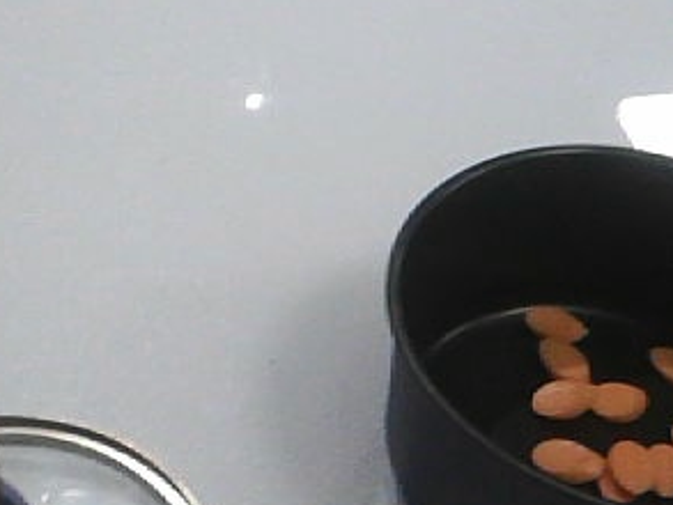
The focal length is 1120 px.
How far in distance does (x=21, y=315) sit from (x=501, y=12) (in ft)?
1.127

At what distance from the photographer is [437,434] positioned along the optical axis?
35.2 centimetres

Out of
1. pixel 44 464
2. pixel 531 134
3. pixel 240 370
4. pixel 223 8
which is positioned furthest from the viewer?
pixel 223 8

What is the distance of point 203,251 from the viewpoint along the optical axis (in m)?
0.503

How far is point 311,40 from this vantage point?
2.079 ft

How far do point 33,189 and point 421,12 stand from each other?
0.843ft

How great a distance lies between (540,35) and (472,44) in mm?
44

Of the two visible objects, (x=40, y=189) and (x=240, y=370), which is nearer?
(x=240, y=370)

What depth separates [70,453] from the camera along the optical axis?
0.422 m

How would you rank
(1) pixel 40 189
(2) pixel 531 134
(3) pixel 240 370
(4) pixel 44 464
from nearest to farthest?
(4) pixel 44 464 → (3) pixel 240 370 → (1) pixel 40 189 → (2) pixel 531 134

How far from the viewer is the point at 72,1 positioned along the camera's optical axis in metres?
0.650

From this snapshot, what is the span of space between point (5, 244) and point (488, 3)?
0.326 meters

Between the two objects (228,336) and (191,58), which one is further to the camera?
(191,58)

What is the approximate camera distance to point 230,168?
0.547 metres

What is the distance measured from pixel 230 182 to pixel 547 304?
0.164m

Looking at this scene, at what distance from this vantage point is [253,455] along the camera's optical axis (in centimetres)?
42.6

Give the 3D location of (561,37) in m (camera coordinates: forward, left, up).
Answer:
(0.650, -0.131, 0.125)

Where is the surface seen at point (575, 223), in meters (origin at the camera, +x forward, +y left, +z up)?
(0.447, -0.096, 0.011)

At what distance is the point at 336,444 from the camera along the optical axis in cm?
43.0

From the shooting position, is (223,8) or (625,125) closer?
(625,125)

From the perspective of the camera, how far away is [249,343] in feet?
1.521

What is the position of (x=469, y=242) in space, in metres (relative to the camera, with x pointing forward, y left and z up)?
(0.437, -0.052, 0.004)
